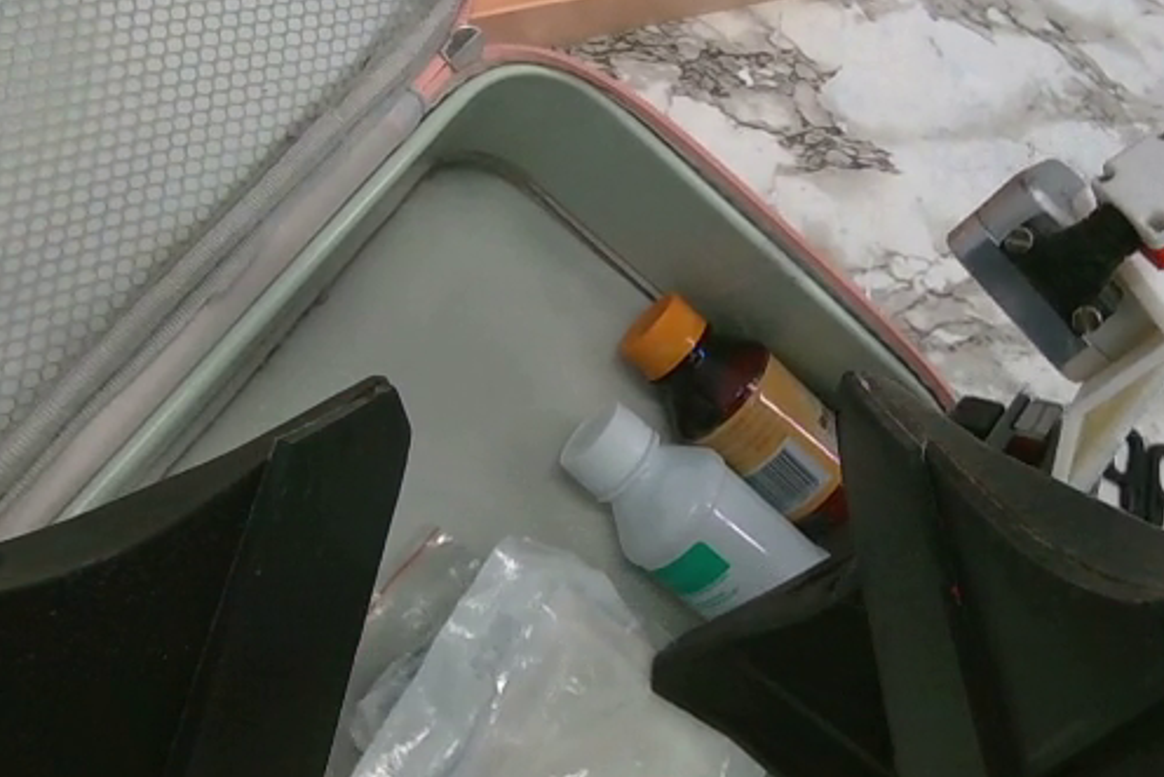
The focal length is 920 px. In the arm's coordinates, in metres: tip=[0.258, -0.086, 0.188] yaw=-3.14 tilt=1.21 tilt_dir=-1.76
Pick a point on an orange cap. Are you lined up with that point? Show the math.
Orange cap: pixel (667, 332)
Where the gripper would land, going straight down: (389, 475)
Error right in the picture: about 0.083 m
Error up in the picture: about 0.049 m
Picture right, in the arm's axes = (cos(yaw), sin(yaw)) = (cos(-3.14), sin(-3.14)) = (-1.000, -0.002)
Picture up, in the arm's axes = (-sin(yaw), cos(yaw)) = (0.002, -1.000)
Move = error right * picture right + error up * picture up = 0.083 * (-1.000, -0.002) + 0.049 * (0.002, -1.000) = (-0.083, -0.049) m
Target = tip + move = (0.258, -0.086) + (-0.083, -0.049) = (0.175, -0.135) m
Distance to move = sqrt((-0.083)^2 + (-0.049)^2) = 0.096 m
Lined up (within 0.02 m)? 0.096 >= 0.02, so no
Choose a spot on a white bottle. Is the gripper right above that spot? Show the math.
White bottle: pixel (693, 524)
Where the gripper would land, going straight down: (389, 475)
Error right in the picture: about 0.088 m
Error up in the picture: about -0.015 m
Picture right, in the arm's axes = (cos(yaw), sin(yaw)) = (cos(-3.14), sin(-3.14)) = (-1.000, -0.002)
Picture up, in the arm's axes = (-sin(yaw), cos(yaw)) = (0.002, -1.000)
Move = error right * picture right + error up * picture up = 0.088 * (-1.000, -0.002) + (-0.015) * (0.002, -1.000) = (-0.088, 0.015) m
Target = tip + move = (0.258, -0.086) + (-0.088, 0.015) = (0.170, -0.071) m
Distance to move = sqrt((-0.088)^2 + 0.015^2) = 0.089 m
Lined up (within 0.02 m)? 0.089 >= 0.02, so no
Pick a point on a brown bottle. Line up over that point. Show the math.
Brown bottle: pixel (735, 402)
Where the gripper would land, going straight down: (389, 475)
Error right in the picture: about 0.106 m
Error up in the picture: about 0.025 m
Picture right, in the arm's axes = (cos(yaw), sin(yaw)) = (cos(-3.14), sin(-3.14)) = (-1.000, -0.002)
Picture up, in the arm's axes = (-sin(yaw), cos(yaw)) = (0.002, -1.000)
Move = error right * picture right + error up * picture up = 0.106 * (-1.000, -0.002) + 0.025 * (0.002, -1.000) = (-0.106, -0.025) m
Target = tip + move = (0.258, -0.086) + (-0.106, -0.025) = (0.152, -0.111) m
Distance to move = sqrt((-0.106)^2 + (-0.025)^2) = 0.109 m
Lined up to begin with (within 0.02 m)? 0.109 >= 0.02, so no
